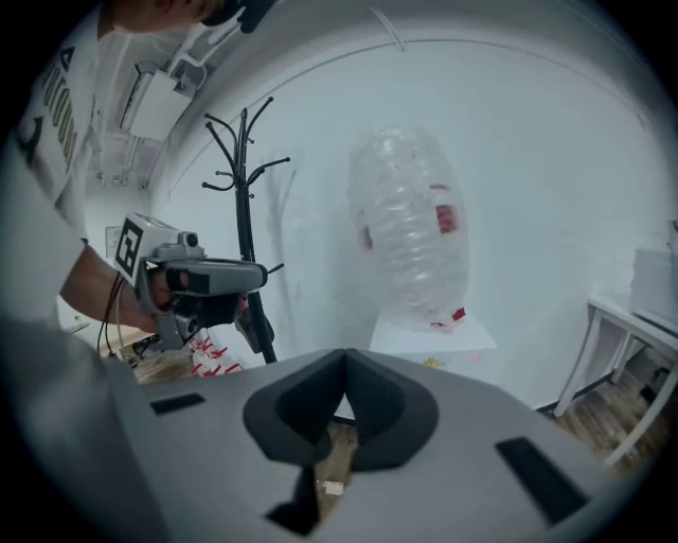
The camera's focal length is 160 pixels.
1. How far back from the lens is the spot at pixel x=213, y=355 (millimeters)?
It's about 960 millimeters away.
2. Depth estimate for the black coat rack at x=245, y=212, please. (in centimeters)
I'd say 51.3 centimeters.
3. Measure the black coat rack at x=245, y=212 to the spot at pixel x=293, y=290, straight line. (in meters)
Estimated: 0.399 meters.
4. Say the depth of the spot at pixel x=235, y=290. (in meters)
Roughly 0.143 meters.
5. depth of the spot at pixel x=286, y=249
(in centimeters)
I'd estimate 72.9 centimeters.
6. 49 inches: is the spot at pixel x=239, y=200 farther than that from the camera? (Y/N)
N
